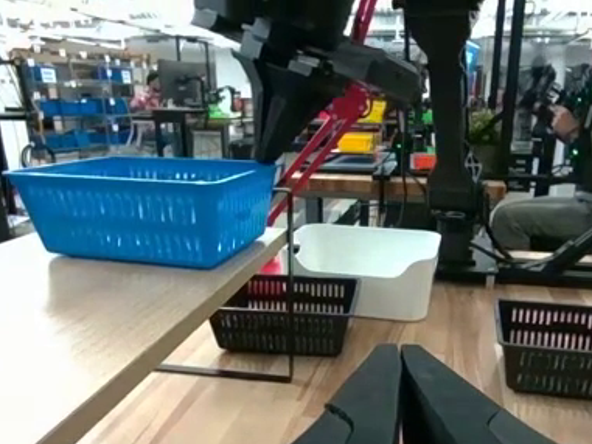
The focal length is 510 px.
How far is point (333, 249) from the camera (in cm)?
72.1
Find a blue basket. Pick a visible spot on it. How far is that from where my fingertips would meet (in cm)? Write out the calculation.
Where the fingertips would meet: at (407, 371), depth ≈ 11.0 cm
Blue basket: at (159, 210), depth ≈ 32.8 cm
Forward = object depth - fingertip depth = 32.8 - 11.0 = 21.8 cm
Right of the fingertips ≈ -14.2 cm
Down from the fingertips ≈ -6.7 cm
Distance = √(forward² + right² + down²) = √(21.8² + (-14.2)² + (-6.7)²) = 26.9 cm
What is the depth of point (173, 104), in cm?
362.3
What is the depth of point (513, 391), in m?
0.467
